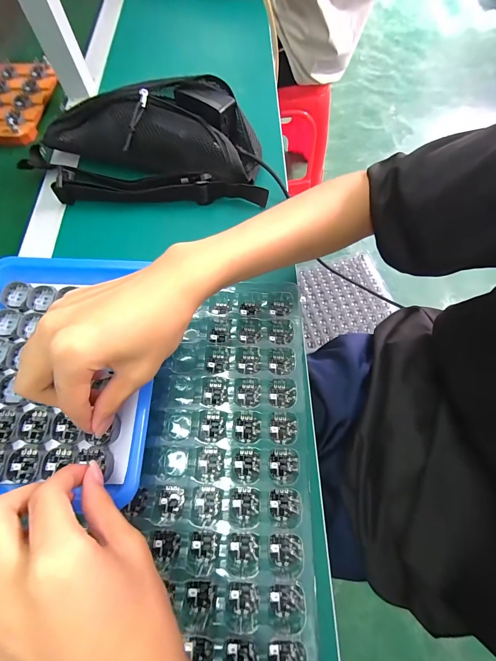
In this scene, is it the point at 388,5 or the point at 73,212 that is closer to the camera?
the point at 73,212

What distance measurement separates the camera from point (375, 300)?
91.3 centimetres

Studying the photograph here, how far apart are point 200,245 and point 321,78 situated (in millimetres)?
948

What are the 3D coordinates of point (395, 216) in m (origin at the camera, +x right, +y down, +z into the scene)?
(0.124, -0.096, 0.245)

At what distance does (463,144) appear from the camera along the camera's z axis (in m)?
0.21

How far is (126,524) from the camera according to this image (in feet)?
0.59

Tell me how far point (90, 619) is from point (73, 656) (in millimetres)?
13

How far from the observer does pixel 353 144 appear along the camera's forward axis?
132.3cm

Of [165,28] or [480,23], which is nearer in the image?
[165,28]

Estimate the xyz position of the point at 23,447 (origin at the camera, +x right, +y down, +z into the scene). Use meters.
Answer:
(-0.182, 0.095, 0.235)

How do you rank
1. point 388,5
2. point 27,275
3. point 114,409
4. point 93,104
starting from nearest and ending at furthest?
point 114,409, point 27,275, point 93,104, point 388,5

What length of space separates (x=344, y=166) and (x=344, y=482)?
1.40m

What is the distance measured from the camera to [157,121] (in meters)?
0.36

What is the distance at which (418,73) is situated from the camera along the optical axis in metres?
1.50

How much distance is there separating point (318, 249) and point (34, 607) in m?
0.30

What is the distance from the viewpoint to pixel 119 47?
0.70m

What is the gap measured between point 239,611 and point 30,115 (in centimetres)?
68.1

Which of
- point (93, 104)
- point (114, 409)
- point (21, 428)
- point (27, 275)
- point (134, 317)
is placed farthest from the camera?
point (93, 104)

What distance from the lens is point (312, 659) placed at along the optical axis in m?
0.20

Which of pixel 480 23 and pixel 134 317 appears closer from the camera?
pixel 134 317

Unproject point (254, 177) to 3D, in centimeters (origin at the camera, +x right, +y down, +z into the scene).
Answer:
(0.9, -20.6, 39.0)

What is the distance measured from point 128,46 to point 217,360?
0.86 m

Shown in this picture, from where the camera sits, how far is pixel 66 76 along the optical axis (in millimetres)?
436
